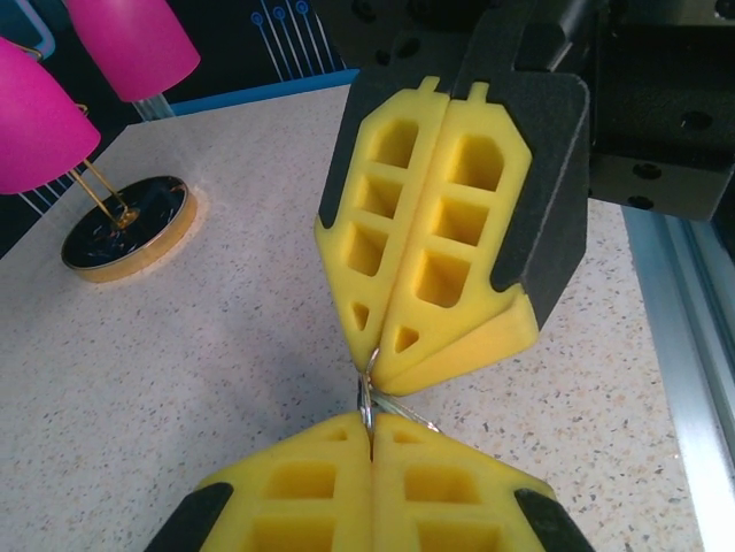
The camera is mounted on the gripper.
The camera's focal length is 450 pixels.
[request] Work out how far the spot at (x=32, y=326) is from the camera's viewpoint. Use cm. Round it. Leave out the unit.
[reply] 45
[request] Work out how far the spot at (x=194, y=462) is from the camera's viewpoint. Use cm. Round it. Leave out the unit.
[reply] 30
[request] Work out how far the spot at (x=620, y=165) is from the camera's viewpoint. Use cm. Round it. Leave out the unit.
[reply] 11
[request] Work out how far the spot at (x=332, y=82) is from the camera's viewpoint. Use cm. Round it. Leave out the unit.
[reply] 66
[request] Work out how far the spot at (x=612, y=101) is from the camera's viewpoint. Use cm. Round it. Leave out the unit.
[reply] 10
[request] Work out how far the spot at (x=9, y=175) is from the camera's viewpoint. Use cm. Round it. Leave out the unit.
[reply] 31
